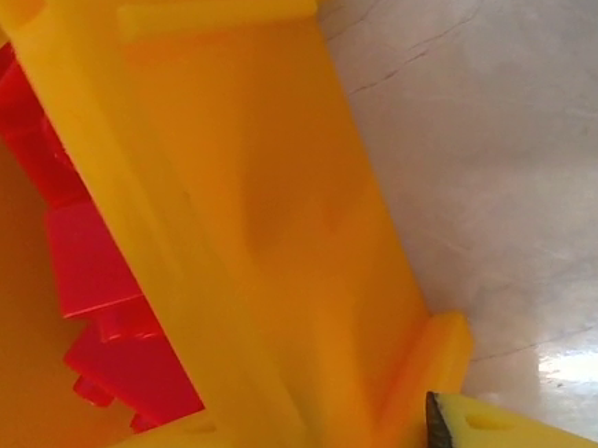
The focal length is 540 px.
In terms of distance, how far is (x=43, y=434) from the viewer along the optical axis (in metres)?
0.14

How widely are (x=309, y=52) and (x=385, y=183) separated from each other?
0.04 m

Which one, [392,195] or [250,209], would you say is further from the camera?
[392,195]

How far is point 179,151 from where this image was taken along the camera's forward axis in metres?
0.07

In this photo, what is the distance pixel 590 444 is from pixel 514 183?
0.06 m

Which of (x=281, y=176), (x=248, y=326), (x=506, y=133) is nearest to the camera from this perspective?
(x=248, y=326)

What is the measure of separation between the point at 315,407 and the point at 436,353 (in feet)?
0.15

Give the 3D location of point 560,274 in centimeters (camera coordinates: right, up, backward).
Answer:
(6.0, -1.2, -12.0)

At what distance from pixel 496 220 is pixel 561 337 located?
3.4cm

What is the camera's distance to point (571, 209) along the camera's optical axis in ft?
0.37

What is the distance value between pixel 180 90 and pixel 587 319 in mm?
104

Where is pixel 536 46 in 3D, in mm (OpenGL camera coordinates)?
(47, 36, -104)

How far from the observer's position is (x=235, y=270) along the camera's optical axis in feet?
0.24

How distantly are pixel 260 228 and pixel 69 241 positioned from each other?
0.05 m

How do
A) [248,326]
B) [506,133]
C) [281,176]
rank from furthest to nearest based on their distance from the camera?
[506,133] → [281,176] → [248,326]

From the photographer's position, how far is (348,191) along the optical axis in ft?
0.38

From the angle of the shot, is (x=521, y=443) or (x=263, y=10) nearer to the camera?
(x=521, y=443)

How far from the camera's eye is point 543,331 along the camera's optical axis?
12.7 centimetres

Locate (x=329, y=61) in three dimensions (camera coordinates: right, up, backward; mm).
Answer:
(7, 37, -123)

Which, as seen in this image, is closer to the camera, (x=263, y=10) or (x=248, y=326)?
(x=248, y=326)

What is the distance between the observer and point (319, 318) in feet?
0.30

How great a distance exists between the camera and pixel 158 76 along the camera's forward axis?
0.222 feet

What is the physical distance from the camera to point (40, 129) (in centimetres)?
11.4
